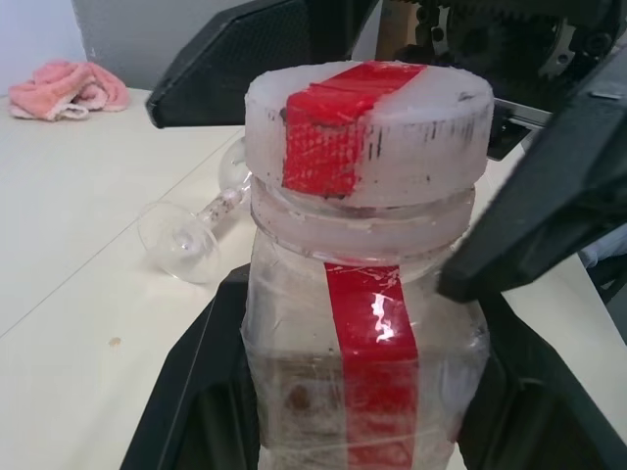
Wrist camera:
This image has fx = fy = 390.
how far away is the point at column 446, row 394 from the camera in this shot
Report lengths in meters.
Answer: Roughly 0.061 m.
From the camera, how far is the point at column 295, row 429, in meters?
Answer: 0.064 m from the camera.
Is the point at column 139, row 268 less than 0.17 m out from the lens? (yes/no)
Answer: No
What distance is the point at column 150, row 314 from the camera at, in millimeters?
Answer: I'd say 271 mm.
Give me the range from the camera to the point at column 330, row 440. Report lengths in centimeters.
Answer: Looks like 6.4 cm.
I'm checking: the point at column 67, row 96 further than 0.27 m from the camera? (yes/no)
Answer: Yes
